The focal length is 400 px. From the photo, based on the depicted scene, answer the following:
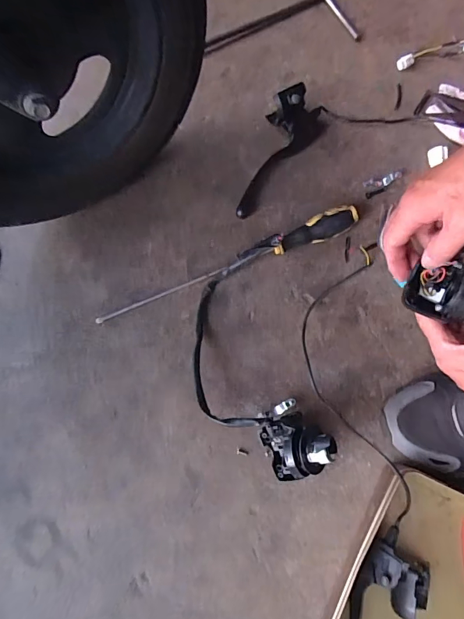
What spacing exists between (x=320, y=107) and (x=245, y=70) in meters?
0.13

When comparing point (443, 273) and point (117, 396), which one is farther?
point (117, 396)

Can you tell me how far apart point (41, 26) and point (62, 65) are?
3.4 cm

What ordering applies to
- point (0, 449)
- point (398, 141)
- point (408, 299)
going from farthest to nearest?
1. point (398, 141)
2. point (0, 449)
3. point (408, 299)

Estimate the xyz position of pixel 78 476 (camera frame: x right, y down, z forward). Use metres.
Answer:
(-0.170, 0.187, 0.465)

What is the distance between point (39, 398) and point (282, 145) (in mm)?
442

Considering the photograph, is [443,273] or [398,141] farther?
[398,141]

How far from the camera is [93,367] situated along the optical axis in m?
0.49

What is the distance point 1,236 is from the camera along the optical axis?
21.56 inches

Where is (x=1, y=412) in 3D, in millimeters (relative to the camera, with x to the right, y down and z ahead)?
(-267, 121, 493)

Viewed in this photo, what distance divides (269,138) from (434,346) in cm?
35.9

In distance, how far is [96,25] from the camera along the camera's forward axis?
0.40 meters

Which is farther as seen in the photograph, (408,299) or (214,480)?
(214,480)

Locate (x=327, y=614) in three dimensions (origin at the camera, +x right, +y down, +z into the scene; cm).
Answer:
(9.7, 30.7, 39.3)

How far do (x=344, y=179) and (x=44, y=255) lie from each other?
39.9 centimetres

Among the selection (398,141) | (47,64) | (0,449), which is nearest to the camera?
(47,64)

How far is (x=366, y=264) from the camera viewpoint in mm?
485

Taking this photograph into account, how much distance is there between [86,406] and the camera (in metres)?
0.48

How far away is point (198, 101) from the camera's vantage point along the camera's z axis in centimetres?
57.6

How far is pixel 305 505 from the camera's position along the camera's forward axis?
0.42 metres

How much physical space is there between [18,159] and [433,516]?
22.46 inches

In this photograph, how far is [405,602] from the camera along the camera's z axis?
13.39 inches

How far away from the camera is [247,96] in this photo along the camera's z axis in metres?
0.58
